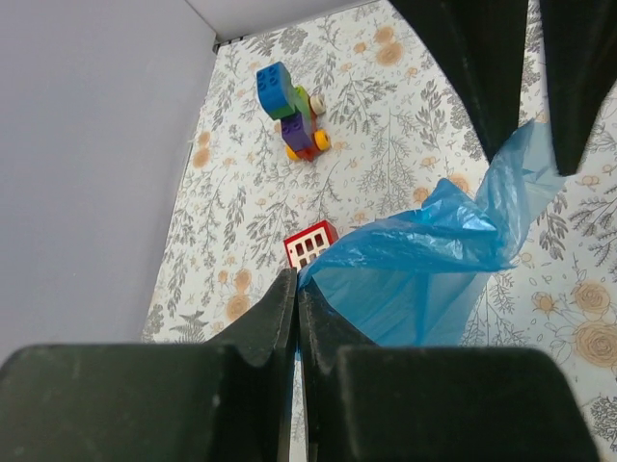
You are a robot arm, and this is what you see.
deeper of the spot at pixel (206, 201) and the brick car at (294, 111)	the spot at pixel (206, 201)
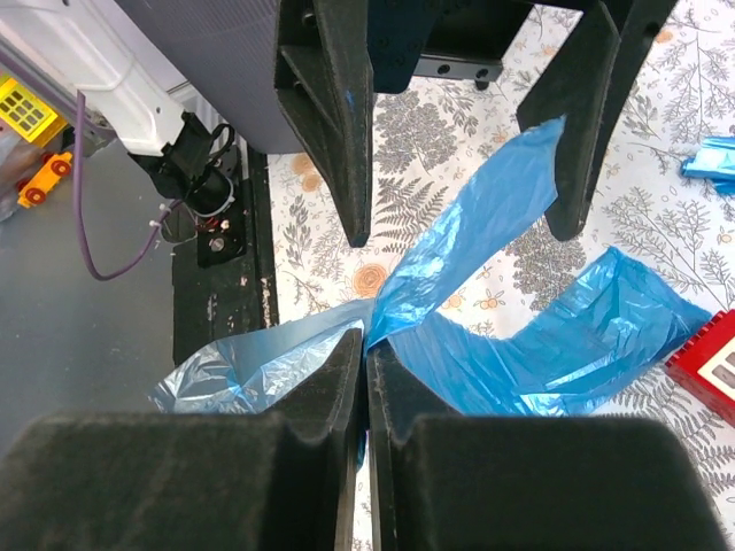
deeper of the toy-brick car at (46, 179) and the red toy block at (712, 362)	the toy-brick car
